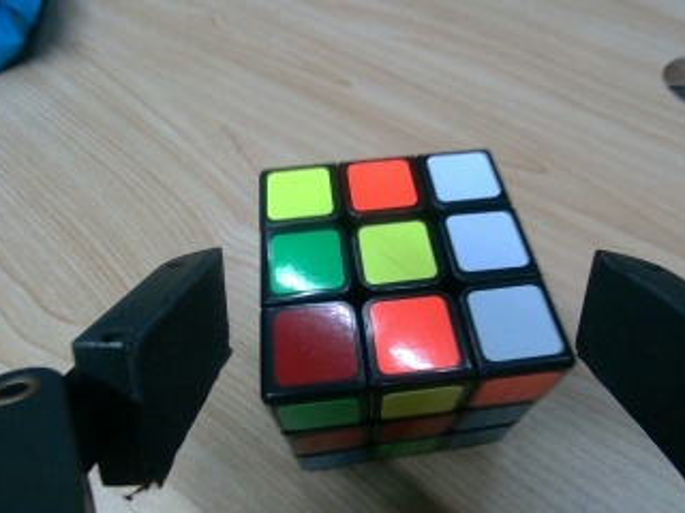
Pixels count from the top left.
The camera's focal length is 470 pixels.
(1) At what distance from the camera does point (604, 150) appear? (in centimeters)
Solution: Approximately 19.0cm.
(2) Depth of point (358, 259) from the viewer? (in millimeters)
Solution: It's about 81mm away.
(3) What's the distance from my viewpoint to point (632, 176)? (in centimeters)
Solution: Approximately 18.1cm.
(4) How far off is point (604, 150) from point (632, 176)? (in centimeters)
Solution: That's roughly 1.6cm.
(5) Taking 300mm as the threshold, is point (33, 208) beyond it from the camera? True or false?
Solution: false
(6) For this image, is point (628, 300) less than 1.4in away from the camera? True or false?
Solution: false
